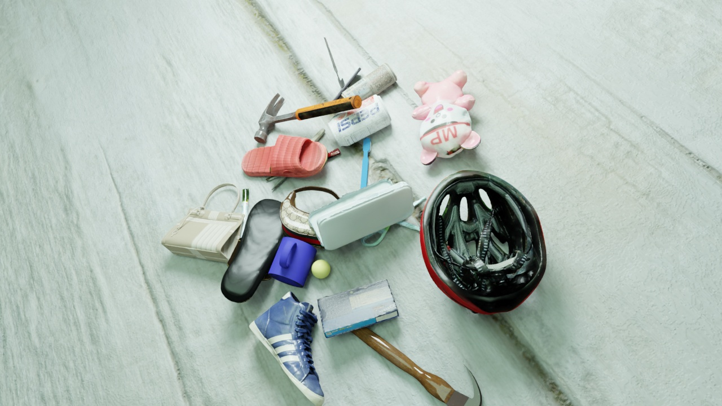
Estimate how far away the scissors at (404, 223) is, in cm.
111.8
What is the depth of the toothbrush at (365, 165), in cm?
119.5
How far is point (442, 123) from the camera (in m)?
1.107
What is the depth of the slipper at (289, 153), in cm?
124.1
